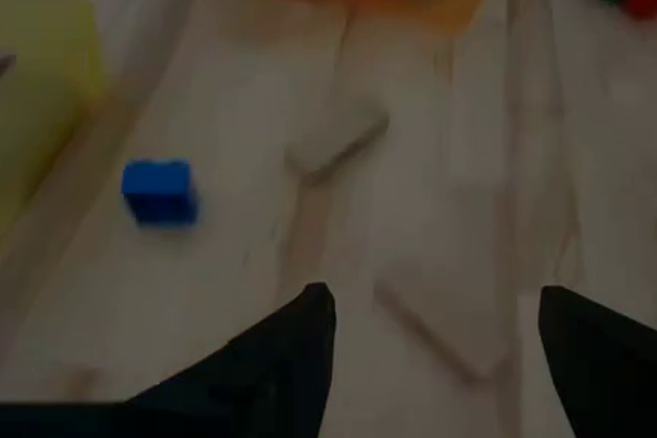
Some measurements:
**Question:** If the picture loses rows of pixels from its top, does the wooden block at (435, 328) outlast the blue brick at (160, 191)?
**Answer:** Yes.

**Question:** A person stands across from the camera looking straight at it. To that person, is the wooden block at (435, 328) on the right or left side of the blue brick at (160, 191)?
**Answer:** Left.

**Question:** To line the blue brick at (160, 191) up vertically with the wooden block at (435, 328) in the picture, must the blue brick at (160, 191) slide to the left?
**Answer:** No.

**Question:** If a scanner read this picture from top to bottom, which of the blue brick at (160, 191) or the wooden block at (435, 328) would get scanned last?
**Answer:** The wooden block.

